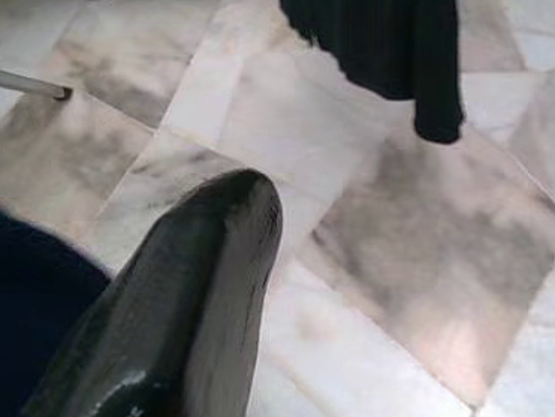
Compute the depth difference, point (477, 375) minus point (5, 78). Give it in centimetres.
-25.6 centimetres
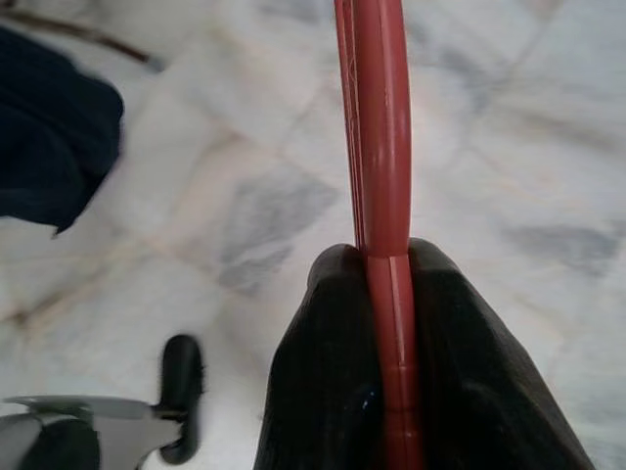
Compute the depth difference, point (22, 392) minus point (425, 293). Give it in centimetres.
53.0 centimetres
